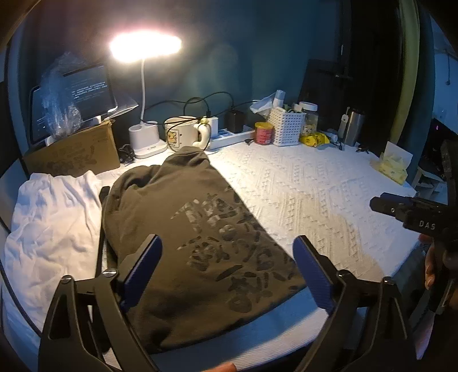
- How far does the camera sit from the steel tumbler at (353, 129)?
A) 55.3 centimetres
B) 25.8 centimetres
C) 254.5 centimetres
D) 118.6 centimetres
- A
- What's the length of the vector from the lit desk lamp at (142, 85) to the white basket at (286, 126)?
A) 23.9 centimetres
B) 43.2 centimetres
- B
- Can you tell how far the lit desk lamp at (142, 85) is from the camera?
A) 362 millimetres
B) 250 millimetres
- A
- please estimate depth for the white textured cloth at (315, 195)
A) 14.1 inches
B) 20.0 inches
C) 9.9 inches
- A
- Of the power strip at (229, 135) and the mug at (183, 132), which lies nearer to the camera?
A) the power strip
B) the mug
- B
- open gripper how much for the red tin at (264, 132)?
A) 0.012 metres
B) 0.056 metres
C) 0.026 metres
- B
